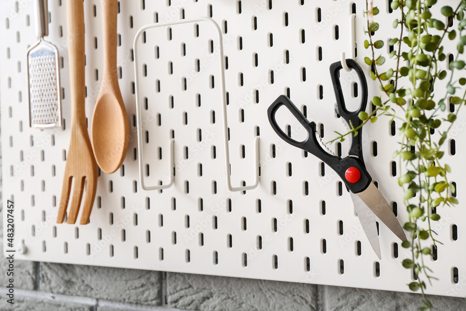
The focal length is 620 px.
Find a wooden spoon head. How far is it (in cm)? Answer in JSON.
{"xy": [109, 132], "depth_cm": 76.8}
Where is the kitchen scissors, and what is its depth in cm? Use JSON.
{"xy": [346, 164], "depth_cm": 65.4}
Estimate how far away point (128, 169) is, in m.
0.79
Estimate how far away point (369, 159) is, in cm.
67.6
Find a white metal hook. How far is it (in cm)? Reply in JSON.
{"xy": [172, 140], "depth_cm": 75.9}
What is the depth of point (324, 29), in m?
0.69
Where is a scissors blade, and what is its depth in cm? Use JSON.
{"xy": [367, 223], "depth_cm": 65.3}
